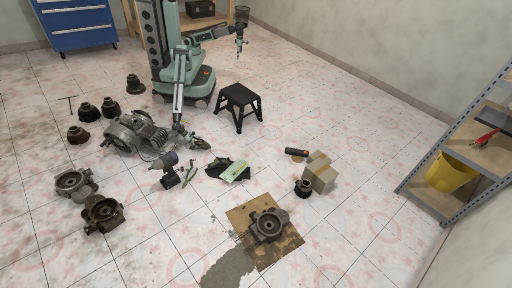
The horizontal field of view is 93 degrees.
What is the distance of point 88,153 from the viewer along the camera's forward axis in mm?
1892

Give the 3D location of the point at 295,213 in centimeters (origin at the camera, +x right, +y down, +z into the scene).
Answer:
(27.9, 49.1, 171.1)

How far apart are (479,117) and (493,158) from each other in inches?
18.82

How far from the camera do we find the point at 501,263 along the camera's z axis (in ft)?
2.803

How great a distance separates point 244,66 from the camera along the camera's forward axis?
319.1 centimetres

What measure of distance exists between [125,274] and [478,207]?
215.4cm

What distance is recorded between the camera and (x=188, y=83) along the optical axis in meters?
2.152

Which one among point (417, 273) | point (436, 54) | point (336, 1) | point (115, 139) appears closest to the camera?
point (417, 273)

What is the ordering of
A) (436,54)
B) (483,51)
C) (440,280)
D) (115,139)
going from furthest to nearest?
1. (436,54)
2. (483,51)
3. (115,139)
4. (440,280)

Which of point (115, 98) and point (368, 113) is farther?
point (368, 113)

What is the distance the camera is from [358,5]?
2951mm

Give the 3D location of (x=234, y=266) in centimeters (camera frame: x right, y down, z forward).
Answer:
(-12.6, 71.7, 141.7)

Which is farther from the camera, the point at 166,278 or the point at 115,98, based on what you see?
the point at 115,98

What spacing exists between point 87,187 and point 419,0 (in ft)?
11.252

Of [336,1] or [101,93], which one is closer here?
[101,93]

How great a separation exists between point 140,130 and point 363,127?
210.9cm

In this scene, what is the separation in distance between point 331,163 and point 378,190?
417 mm

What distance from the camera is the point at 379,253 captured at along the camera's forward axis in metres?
1.568

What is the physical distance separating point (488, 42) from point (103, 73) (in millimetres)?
3881

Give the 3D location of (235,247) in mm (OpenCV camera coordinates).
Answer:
(-127, 640, 1496)

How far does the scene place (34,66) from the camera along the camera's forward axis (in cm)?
266.5

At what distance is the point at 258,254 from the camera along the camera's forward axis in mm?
1476

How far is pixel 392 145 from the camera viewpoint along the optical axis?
236.0 cm
